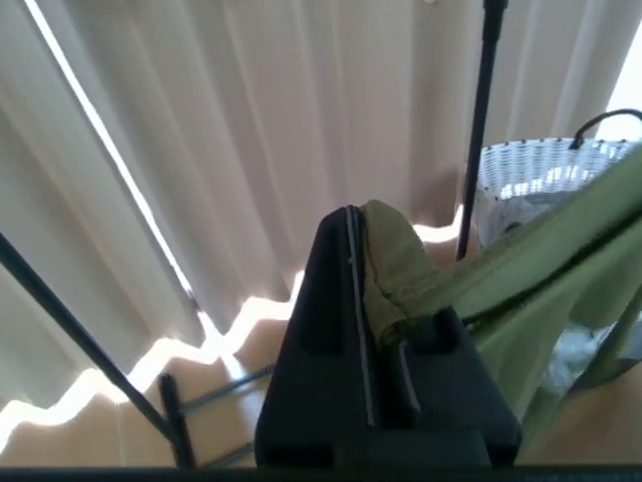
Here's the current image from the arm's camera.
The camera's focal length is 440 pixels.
Distance of the spot at (x=335, y=283) from camera < 20 centimetres? Answer: yes
40 centimetres: is the spot at (x=52, y=205) farther than that from the camera? Answer: yes
What's the camera's distance to the spot at (x=111, y=455)? Report lengths in centimetres. A rough figure will do. Answer: Close to 104 centimetres.
Looking at this photo, what's the depth of the spot at (x=139, y=350)? Report lengths in centimetres. A rough figure will do. Answer: About 115 centimetres.
How far away does the spot at (x=276, y=319) sit from the point where this was shot? Report lengths in centimetres. A rough figure will do. Answer: It's roughly 123 centimetres from the lens.
How far does the spot at (x=139, y=350) sit from the spot at (x=276, y=319)? Report lengths in centimetres. A rough figure will do. Answer: It comes to 36 centimetres.
How far away does the spot at (x=249, y=323) sit from the point where this was shot? Report lengths in centimetres. A rough figure will do. Answer: Close to 122 centimetres.
Let me know the depth of the spot at (x=228, y=346). Report lengths in centimetres. A rough figure will do. Answer: About 118 centimetres from the camera.
